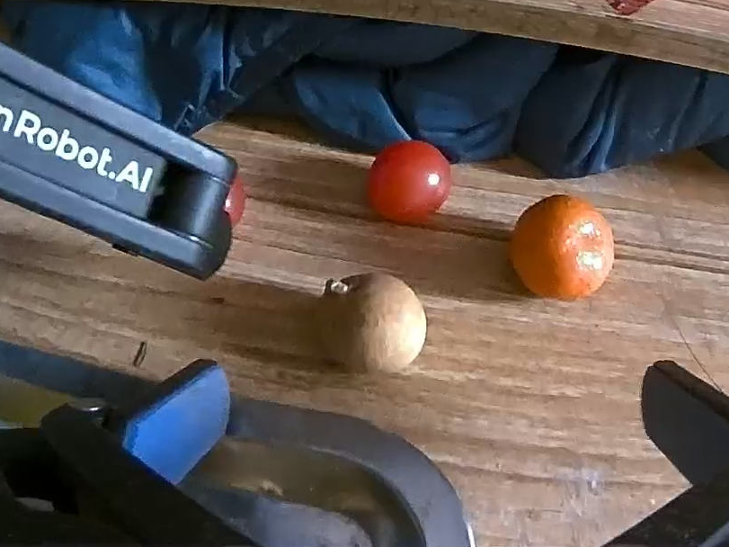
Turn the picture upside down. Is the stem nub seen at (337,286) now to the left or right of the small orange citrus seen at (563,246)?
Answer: Right.
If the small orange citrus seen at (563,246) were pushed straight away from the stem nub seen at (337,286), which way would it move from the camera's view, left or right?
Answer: Right.
